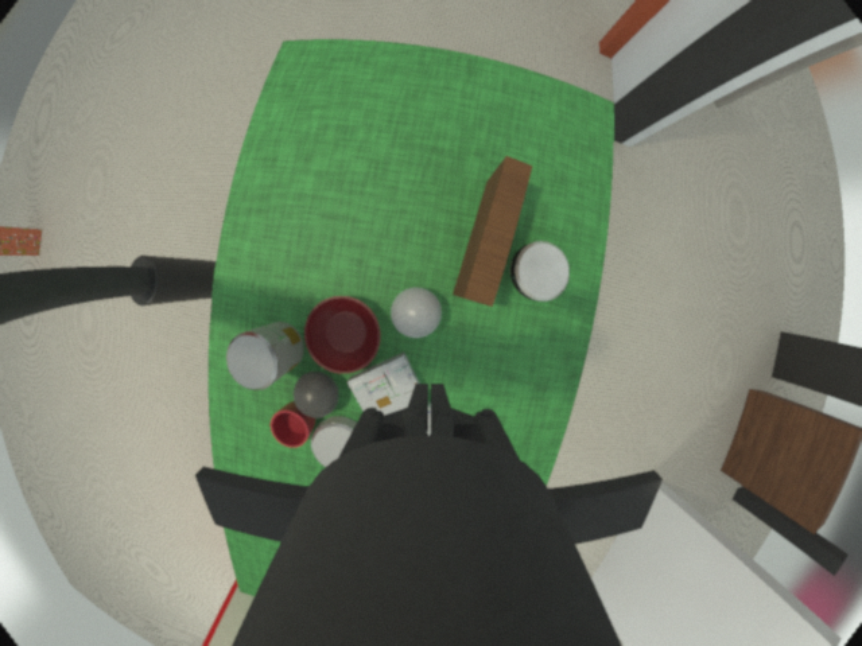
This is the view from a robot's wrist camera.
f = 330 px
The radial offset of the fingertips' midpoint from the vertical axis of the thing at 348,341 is 4.0 in.
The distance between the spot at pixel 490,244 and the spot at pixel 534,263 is 4.3 in.
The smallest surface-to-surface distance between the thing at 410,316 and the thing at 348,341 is 0.7 in.
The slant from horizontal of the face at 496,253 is 0 deg.
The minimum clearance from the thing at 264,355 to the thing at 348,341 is 0.6 in.
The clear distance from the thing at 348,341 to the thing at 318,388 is 0.4 in.
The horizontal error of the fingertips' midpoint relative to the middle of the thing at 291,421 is 9.5 in.
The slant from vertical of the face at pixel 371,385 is 90 deg.
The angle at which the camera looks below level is 82 deg.
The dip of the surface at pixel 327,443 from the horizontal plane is 0 deg.
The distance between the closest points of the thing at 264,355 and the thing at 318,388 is 0.7 in.
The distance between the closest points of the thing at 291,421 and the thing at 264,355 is 1.9 in.
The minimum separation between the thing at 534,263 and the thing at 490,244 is 1.3 in.
